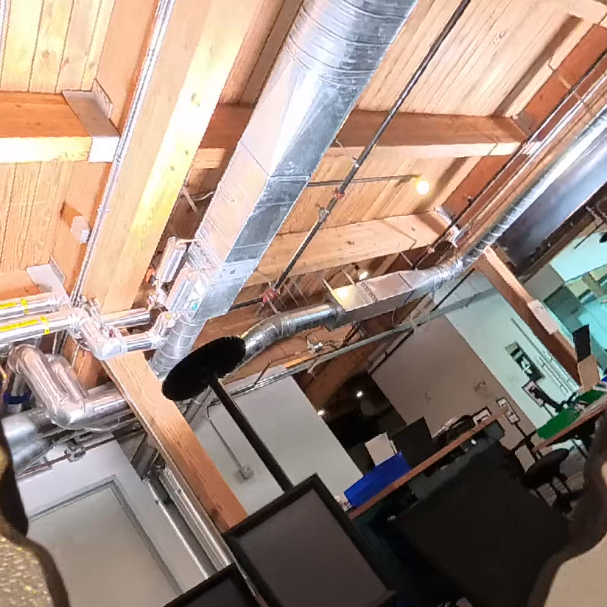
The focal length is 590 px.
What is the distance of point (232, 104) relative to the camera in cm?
391.8

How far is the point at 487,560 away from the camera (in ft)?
4.465

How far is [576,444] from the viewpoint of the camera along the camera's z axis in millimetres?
4627

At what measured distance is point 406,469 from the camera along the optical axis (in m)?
2.709

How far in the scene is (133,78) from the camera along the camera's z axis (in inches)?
118.60

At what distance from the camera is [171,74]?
277.7cm

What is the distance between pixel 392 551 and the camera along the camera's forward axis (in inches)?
106.10

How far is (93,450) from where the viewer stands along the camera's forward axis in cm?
462.4

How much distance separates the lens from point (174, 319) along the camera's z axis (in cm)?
360.2

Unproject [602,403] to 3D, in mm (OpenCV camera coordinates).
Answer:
(2322, 823, 4523)
